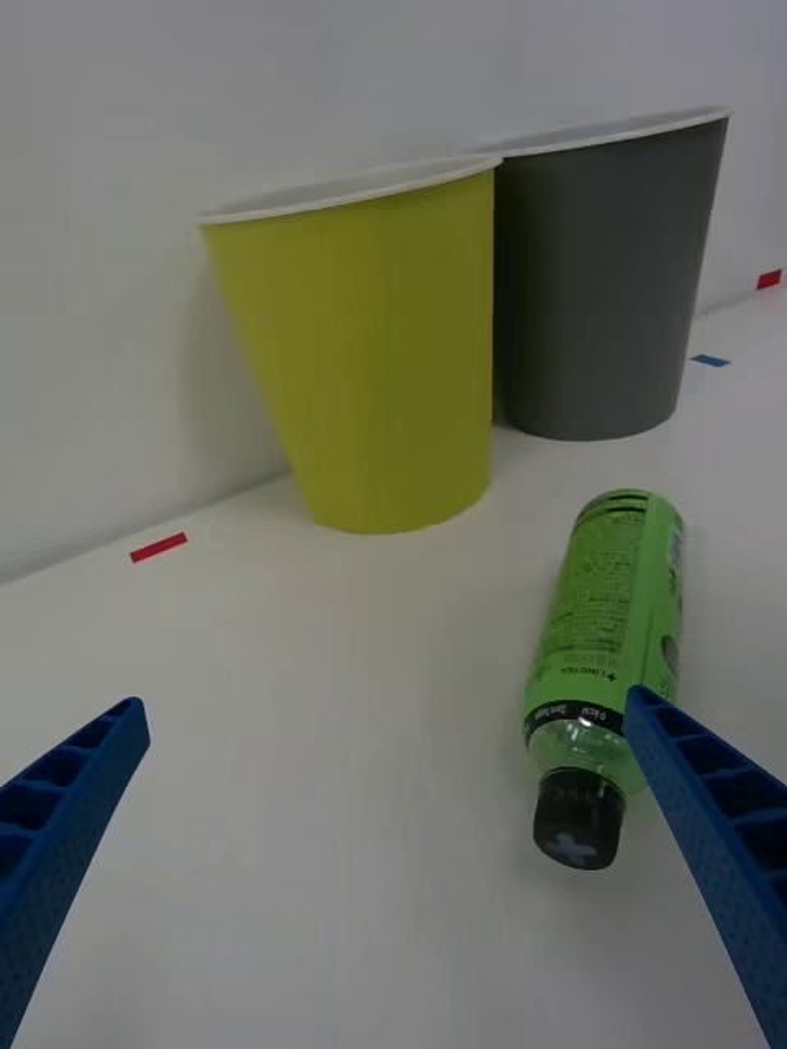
What does the small PET bottle measure across? About 2.3 inches
Please report the distance between the lens and the light green bin at pixel (374, 348). About 15.5 inches
How far is the small PET bottle at pixel (609, 648) from the gray bin at pixel (605, 274)? About 12.5 inches
between the small PET bottle and the gray bin at pixel (605, 274) which is further from camera The gray bin
